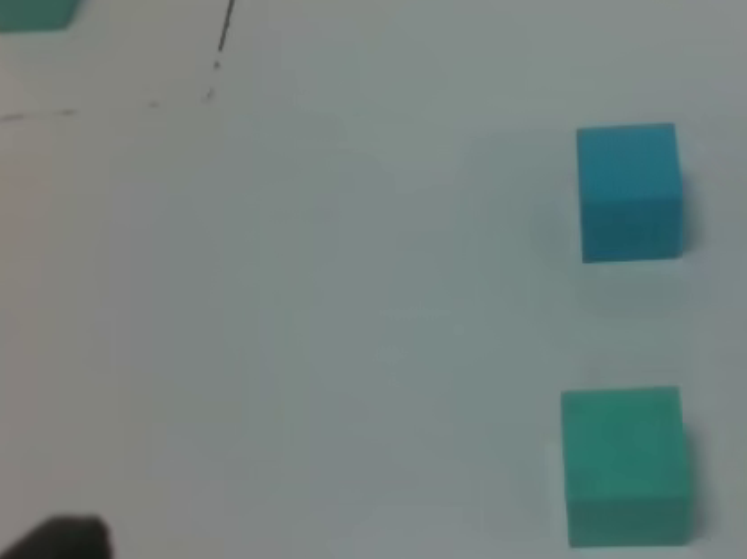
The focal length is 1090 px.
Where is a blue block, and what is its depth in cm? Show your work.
Position in the image: (626, 163)
Opposite edges: (628, 125), (634, 258)
Span in the image = √((634 − 628)² + (258 − 125)²) = 133 px
Real span ≈ 4.8 cm
Depth = focal length × real span / span in the image = 1090 × 4.8 / 133 = 39.3 cm
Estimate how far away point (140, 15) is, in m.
0.521
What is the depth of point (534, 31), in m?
0.488
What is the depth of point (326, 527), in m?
0.349
